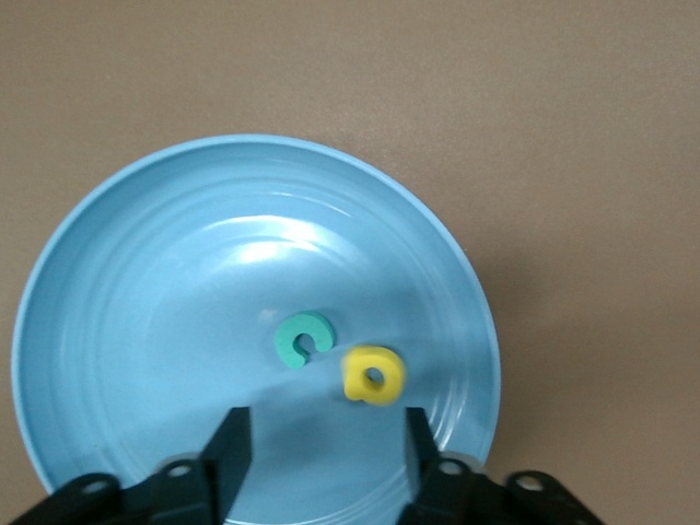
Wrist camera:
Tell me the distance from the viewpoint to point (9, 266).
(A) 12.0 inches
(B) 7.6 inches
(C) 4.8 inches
(B)
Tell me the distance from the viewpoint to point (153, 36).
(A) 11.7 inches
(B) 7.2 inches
(B)
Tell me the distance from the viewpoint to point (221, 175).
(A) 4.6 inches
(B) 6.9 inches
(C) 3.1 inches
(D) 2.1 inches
(B)
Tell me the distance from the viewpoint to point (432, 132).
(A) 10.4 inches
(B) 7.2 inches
(B)
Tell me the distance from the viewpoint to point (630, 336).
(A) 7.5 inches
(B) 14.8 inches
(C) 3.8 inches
(A)
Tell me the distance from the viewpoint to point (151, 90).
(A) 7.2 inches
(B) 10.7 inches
(A)
